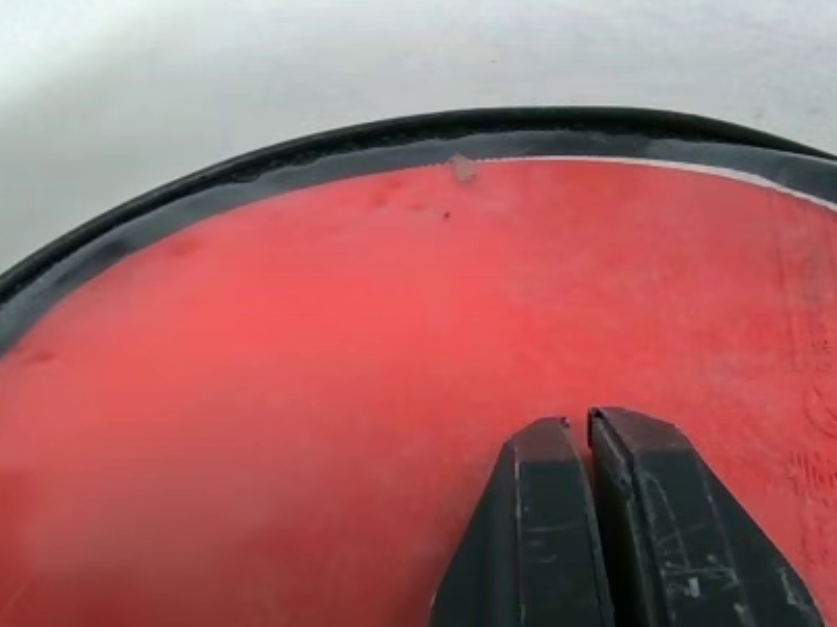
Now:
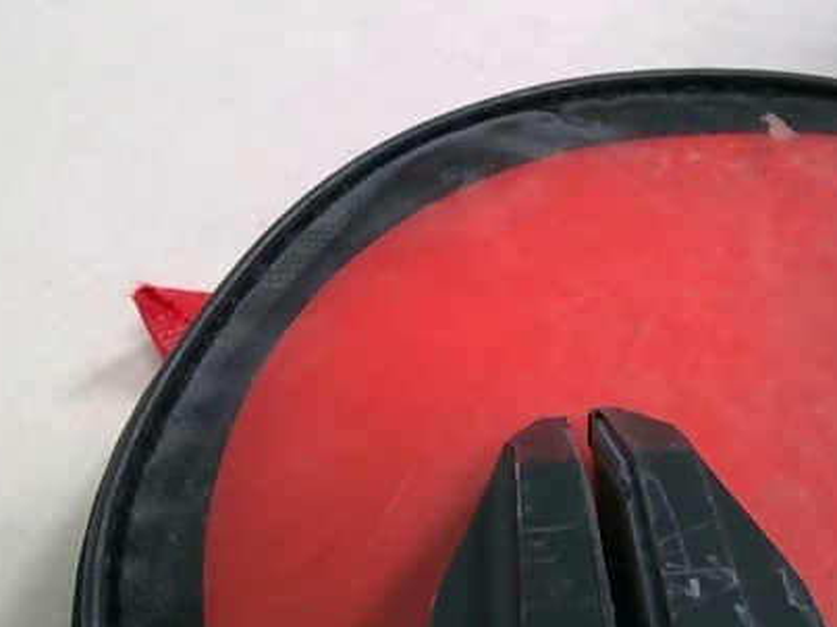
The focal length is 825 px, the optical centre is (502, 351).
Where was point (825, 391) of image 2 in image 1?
hidden
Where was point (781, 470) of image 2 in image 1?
hidden
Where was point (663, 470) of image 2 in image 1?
on the gripper
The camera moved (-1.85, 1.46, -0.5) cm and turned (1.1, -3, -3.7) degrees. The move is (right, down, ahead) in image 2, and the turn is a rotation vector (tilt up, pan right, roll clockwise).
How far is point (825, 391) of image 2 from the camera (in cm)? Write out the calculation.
Match in image 1: hidden, so can't triangulate
Depth ≈ 11.7 cm
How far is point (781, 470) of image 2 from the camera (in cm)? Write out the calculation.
Match in image 1: hidden, so can't triangulate
Depth ≈ 11.1 cm
